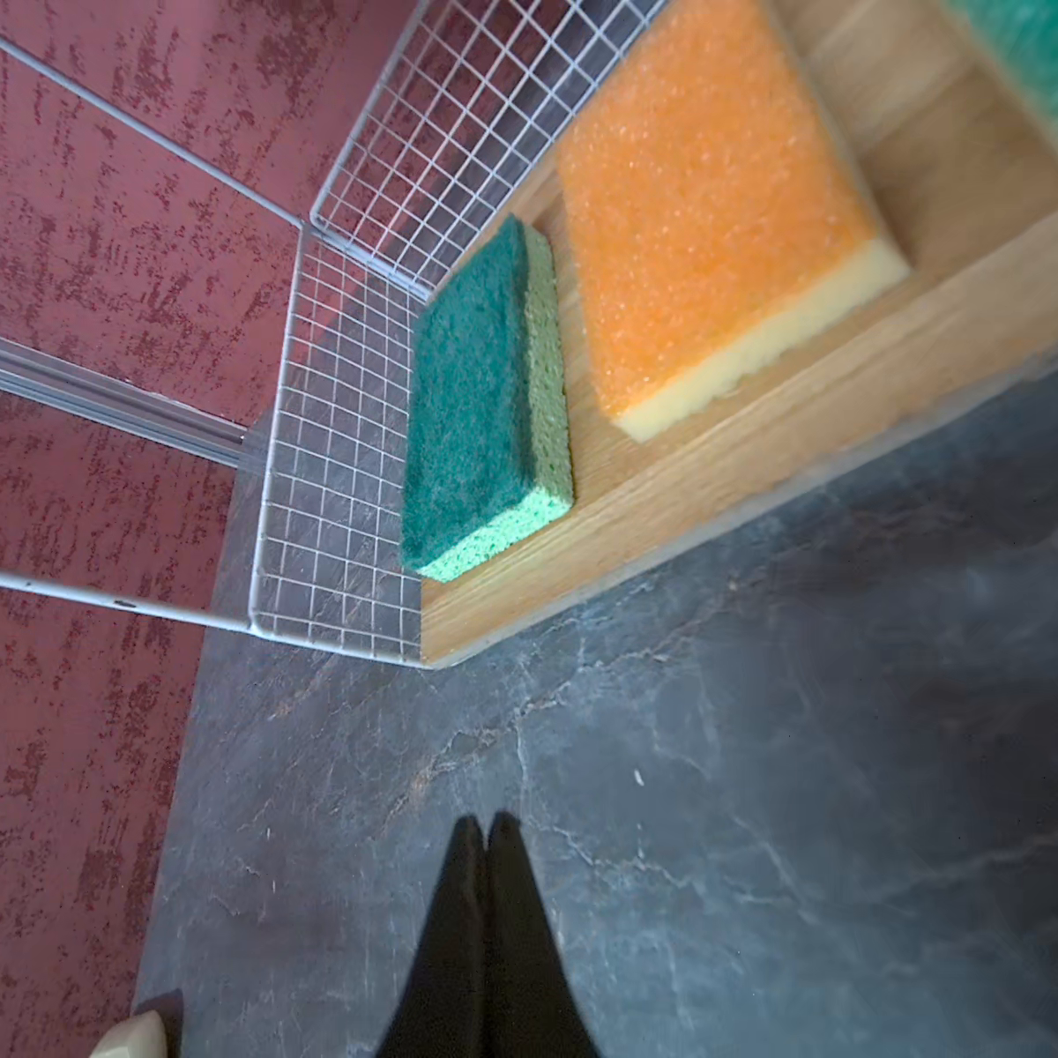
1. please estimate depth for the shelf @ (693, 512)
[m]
From the viewpoint of this photo, the shelf @ (693, 512) is 0.144 m away.
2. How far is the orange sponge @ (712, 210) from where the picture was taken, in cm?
The depth of the orange sponge @ (712, 210) is 14.1 cm.
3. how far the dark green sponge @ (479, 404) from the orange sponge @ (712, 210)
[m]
The segment joining the dark green sponge @ (479, 404) and the orange sponge @ (712, 210) has a length of 0.090 m.
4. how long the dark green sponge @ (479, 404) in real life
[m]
The estimate for the length of the dark green sponge @ (479, 404) is 0.118 m.
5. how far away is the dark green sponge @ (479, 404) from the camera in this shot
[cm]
Looking through the camera, the dark green sponge @ (479, 404) is about 20.4 cm away.
